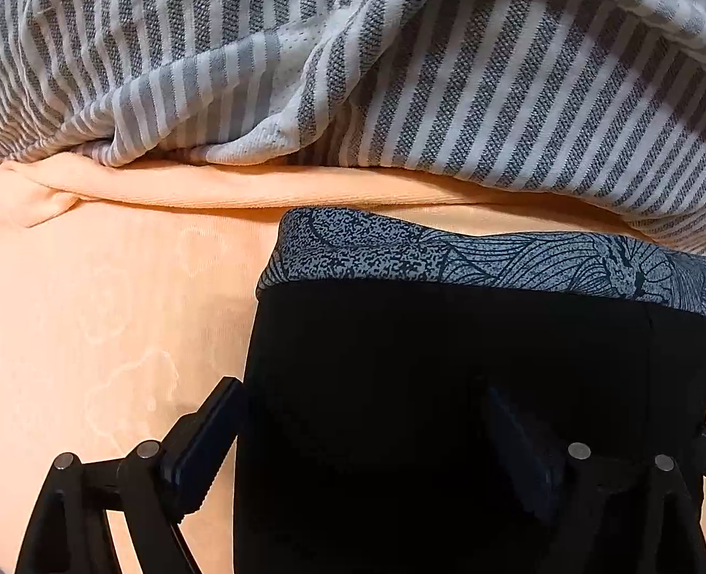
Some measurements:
is pixel column 600, row 206 more distant from the lens than pixel column 333, row 238
yes
How far does pixel column 220, row 289 lie from the point of view of this shot (centimetres)? A rough figure will do.
19 cm
Guess how far pixel column 528, row 99 is from the lens. Give it in centimetres. A rough figure will do.
12 cm
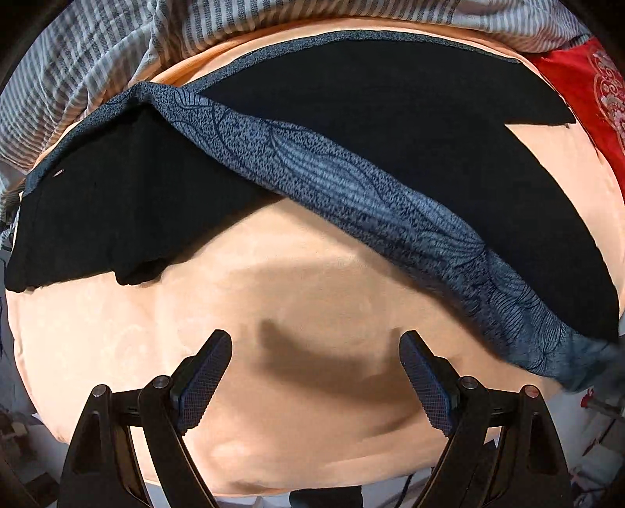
is pixel column 358, row 403 more distant from the lens than pixel column 436, row 367
yes
How far does pixel column 134, row 138 lie from the point of view of this shot (centimetres)? A rough figure will do.
16 cm
Guess how far pixel column 299, row 360 is from the lens. Give it in centimetres. A rough figure will do.
13 cm
